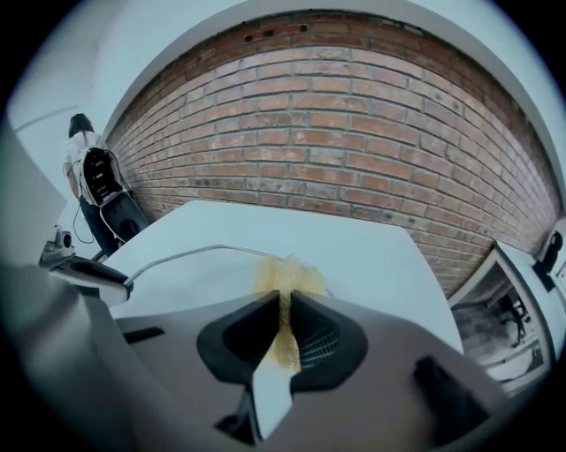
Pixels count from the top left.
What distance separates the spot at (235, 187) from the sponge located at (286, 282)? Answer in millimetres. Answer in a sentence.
The distance separating the spot at (235, 187) and the sponge located at (286, 282) is roughly 545 millimetres.
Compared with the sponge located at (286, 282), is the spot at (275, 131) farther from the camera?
Yes.
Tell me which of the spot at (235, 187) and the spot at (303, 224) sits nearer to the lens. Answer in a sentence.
The nearer to the camera, of the spot at (235, 187) and the spot at (303, 224), is the spot at (303, 224).
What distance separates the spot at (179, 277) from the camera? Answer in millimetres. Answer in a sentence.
The spot at (179, 277) lies at roughly 214 millimetres from the camera.
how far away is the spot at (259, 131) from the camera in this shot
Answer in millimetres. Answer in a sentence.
The camera's distance to the spot at (259, 131) comes out to 414 millimetres.
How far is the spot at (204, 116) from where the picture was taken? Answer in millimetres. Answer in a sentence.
From the viewpoint of this photo, the spot at (204, 116) is 422 millimetres away.
